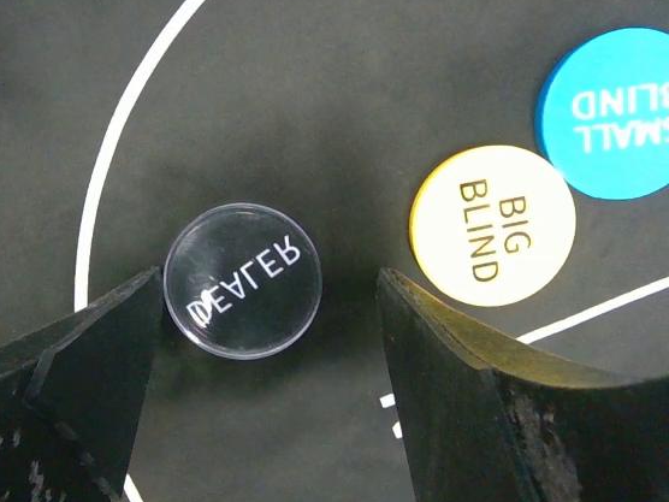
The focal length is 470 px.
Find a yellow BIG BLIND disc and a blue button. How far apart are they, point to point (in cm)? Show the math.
Yellow BIG BLIND disc: pixel (493, 211), depth ≈ 14.4 cm
Blue button: pixel (603, 102), depth ≈ 14.0 cm
Difference across the image ≈ 4.5 cm
Depth difference = 14.4 - 14.0 = 0.4 cm
Straight-line distance = √(difference across the image² + depth difference²) = √(4.5² + 0.4²) = 4.5 cm
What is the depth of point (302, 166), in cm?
14.7
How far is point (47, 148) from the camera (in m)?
0.15
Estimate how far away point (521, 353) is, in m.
0.08
